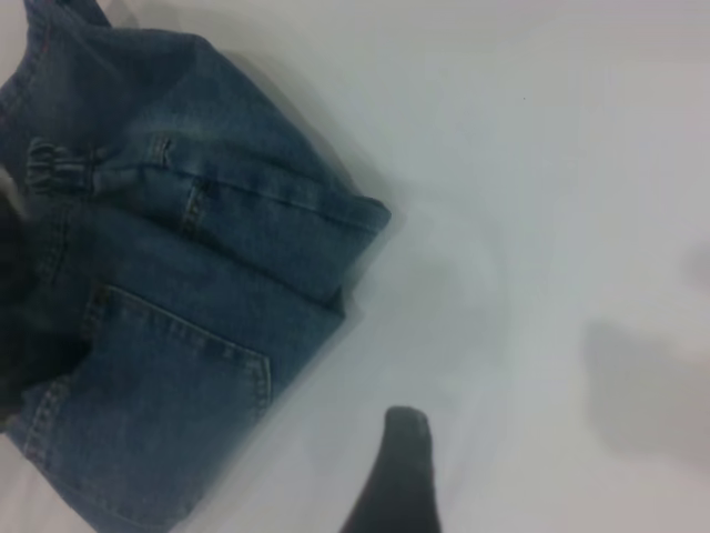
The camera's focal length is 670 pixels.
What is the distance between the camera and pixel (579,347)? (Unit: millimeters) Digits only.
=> 339
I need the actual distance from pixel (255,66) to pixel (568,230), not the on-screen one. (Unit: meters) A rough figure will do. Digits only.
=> 0.22
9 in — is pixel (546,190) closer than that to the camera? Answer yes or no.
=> No
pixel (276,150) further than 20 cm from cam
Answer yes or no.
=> Yes
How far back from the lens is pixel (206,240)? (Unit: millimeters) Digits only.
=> 386
